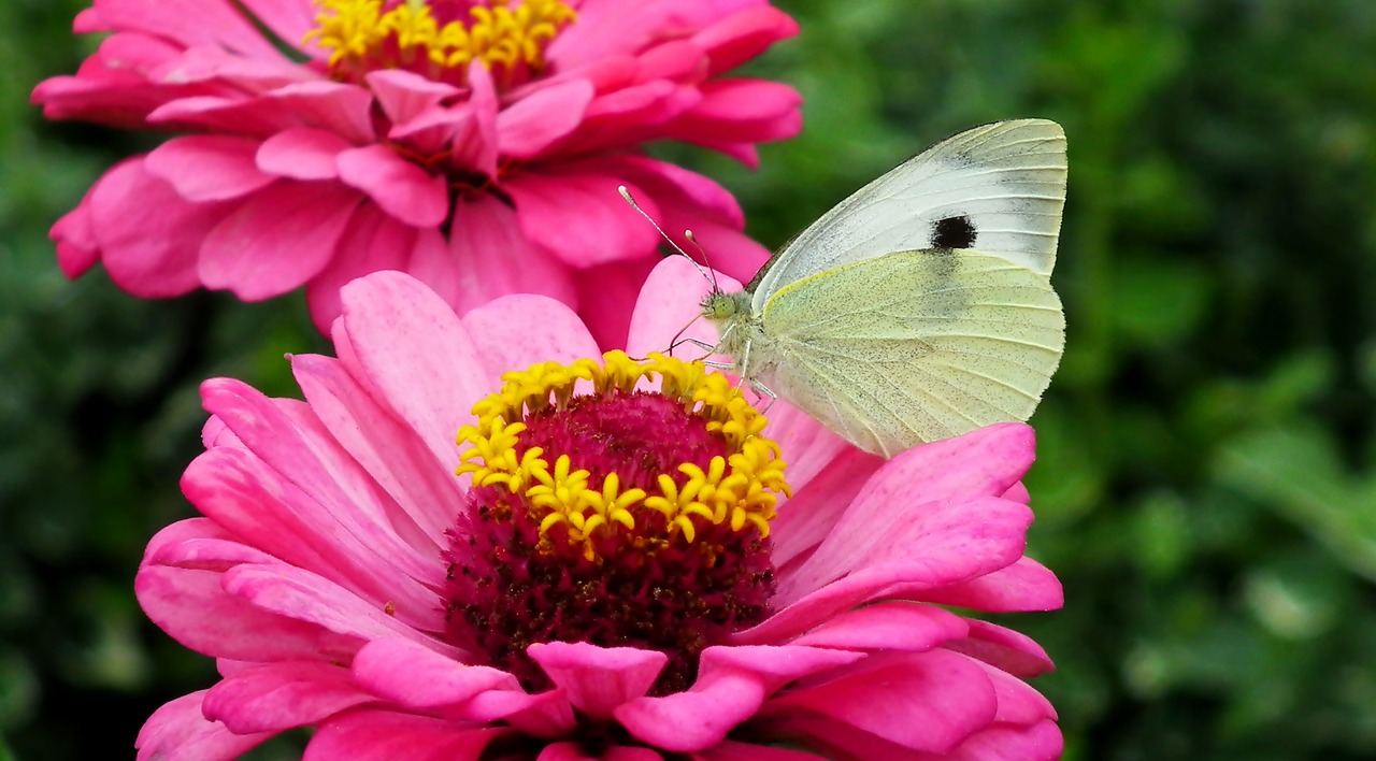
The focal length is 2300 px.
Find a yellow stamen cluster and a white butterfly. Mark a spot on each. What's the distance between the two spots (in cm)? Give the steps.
Yellow stamen cluster: at (605, 500), depth ≈ 17.0 cm
White butterfly: at (917, 296), depth ≈ 20.3 cm
Difference across the image ≈ 3.1 cm
Depth difference = 20.3 - 17.0 = 3.3 cm
Total distance = √(difference across the image² + depth difference²) = √(3.1² + 3.3²) = 4.5 cm
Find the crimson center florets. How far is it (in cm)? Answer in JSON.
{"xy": [613, 515], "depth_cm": 17.0}
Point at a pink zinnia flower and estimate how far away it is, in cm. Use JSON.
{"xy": [584, 555], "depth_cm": 17.0}
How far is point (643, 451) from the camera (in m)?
0.176
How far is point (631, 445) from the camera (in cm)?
17.6
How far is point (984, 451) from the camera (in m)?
0.170
